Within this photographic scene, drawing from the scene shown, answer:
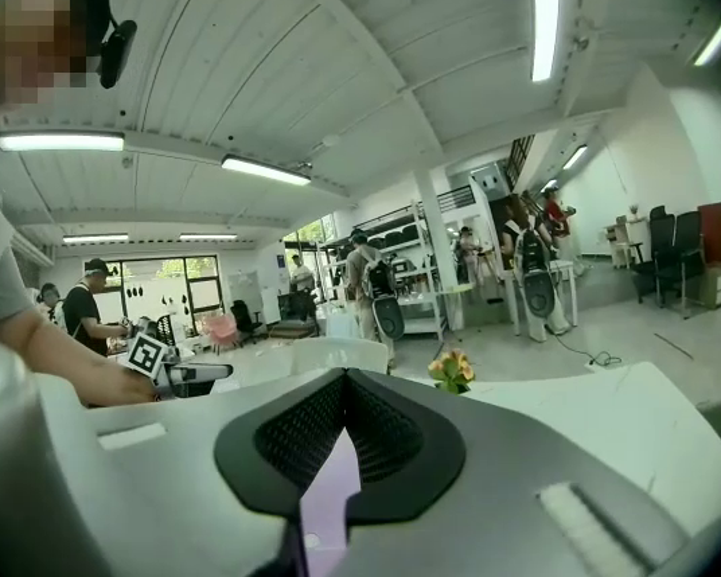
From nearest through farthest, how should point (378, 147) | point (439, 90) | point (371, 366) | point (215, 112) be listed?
point (371, 366), point (215, 112), point (439, 90), point (378, 147)

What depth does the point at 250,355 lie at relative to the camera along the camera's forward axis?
3.659m

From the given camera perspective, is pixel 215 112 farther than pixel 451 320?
No

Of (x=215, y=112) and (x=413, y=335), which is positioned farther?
(x=413, y=335)

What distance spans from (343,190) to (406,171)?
1.263 metres

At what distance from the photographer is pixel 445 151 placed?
2664 millimetres

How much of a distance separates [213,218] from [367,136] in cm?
325.0

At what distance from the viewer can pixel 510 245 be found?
192.5cm

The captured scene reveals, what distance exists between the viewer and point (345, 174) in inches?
125.15

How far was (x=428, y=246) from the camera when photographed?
3.020 m

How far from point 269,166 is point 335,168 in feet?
4.235

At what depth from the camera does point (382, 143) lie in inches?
97.29

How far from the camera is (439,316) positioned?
2.729m

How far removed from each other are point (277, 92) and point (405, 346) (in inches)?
134.09

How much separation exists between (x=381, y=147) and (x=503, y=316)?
3.170 metres

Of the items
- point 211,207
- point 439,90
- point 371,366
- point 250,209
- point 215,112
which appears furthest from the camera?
point 250,209

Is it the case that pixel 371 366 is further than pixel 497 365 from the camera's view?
No

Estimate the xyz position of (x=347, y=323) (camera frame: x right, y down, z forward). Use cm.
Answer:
(-15.9, 44.4, 255.4)

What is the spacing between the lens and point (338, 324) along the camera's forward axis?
267.6 centimetres

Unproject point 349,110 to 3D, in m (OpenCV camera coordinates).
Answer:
(-0.103, -1.943, 1.748)

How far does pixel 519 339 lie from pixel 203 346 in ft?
20.835

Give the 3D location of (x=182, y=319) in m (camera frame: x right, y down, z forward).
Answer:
(-4.354, 0.860, 3.972)

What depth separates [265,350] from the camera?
3679 millimetres
